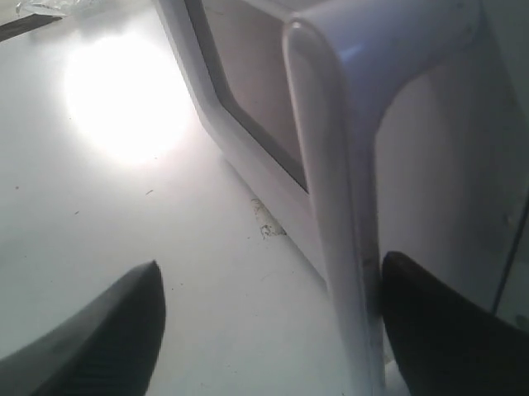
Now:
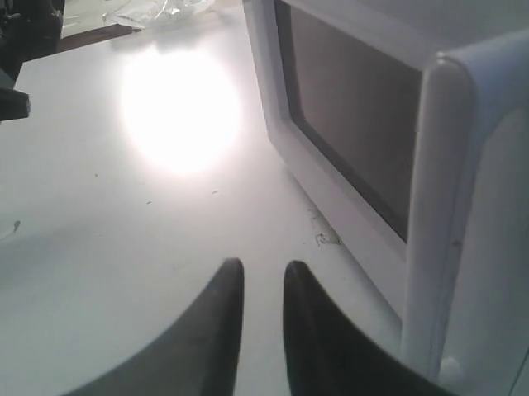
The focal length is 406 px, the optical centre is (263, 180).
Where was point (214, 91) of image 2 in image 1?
[145, 78]
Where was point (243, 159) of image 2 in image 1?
[179, 151]
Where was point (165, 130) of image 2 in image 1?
[93, 127]
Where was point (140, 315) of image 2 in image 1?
hidden
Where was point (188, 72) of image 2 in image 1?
[116, 59]
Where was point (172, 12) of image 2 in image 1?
out of view
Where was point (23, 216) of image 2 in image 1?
out of view
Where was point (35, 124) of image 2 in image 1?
out of view
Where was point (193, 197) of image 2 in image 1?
[127, 200]
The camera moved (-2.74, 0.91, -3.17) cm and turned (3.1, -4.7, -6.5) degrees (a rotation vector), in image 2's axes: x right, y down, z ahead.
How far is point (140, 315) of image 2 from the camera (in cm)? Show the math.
In image 1: hidden, so can't triangulate
Depth: about 33.5 cm
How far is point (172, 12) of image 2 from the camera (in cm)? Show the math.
In image 1: out of view, so can't triangulate
Depth: about 90.4 cm
